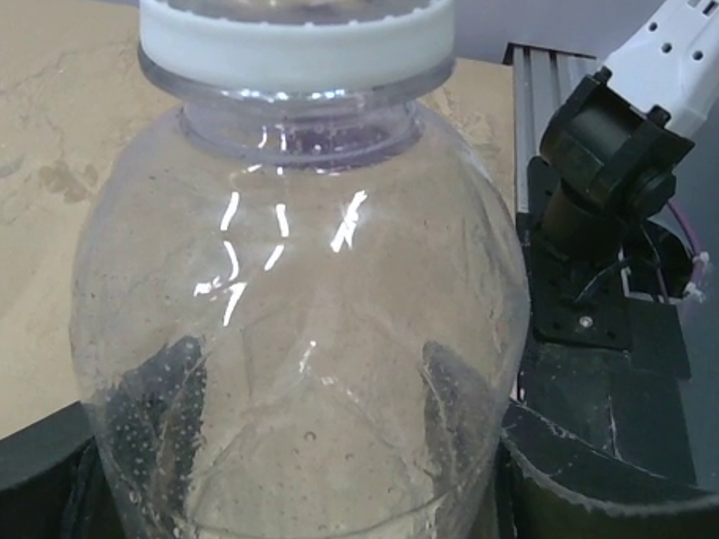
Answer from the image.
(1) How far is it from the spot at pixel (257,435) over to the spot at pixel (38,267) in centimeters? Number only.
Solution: 46
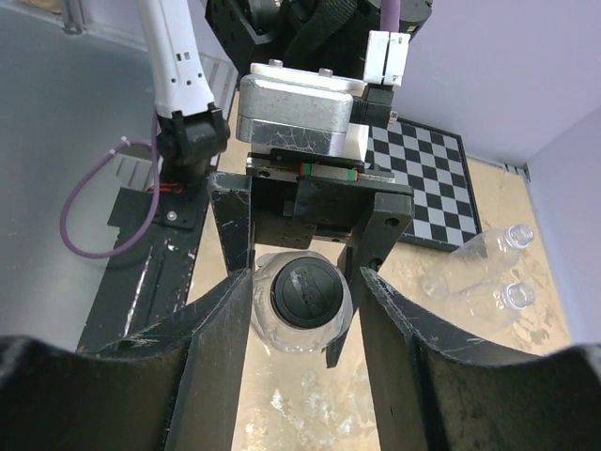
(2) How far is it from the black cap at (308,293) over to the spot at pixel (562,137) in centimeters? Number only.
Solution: 95
